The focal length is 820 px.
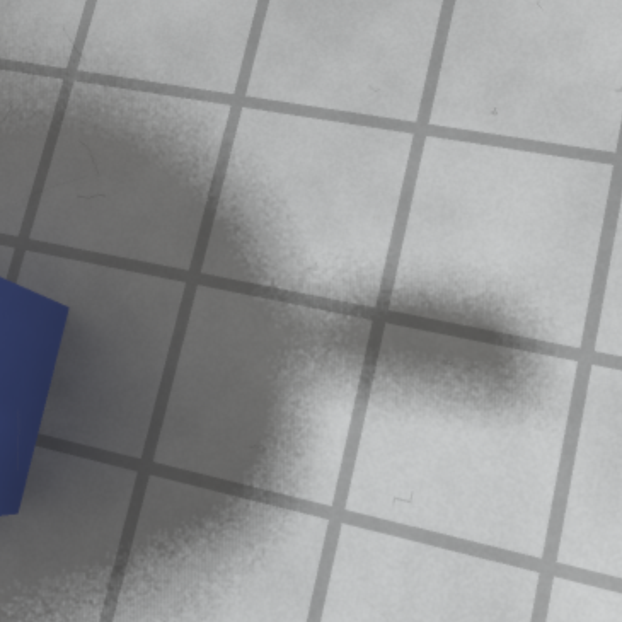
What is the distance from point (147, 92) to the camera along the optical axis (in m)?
0.186

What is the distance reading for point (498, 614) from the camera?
156 mm

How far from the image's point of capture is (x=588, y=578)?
6.09 inches

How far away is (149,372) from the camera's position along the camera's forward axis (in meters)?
0.174

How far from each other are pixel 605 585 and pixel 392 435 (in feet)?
0.157

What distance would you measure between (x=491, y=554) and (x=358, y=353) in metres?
0.047

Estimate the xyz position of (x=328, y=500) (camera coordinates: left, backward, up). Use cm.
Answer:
(-0.3, -16.4, -3.8)

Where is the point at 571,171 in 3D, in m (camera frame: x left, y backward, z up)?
(-0.053, -0.169, 0.029)

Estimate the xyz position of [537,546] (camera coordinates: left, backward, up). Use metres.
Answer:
(-0.043, -0.157, -0.045)

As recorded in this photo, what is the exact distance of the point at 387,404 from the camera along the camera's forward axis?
0.544ft

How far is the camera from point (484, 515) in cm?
15.9

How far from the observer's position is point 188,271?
6.97 inches

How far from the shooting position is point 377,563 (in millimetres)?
160

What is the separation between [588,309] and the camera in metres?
0.164
